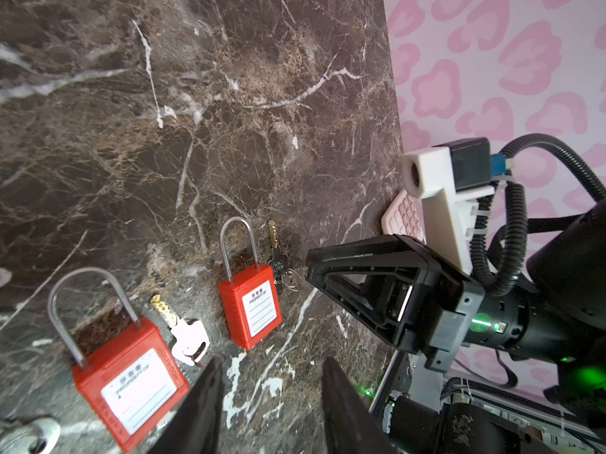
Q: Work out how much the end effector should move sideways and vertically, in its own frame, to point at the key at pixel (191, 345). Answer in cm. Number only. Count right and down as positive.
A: (-5.1, 5.4)
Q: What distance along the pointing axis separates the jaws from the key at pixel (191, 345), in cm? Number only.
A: 5.7
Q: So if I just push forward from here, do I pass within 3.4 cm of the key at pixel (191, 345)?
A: nope
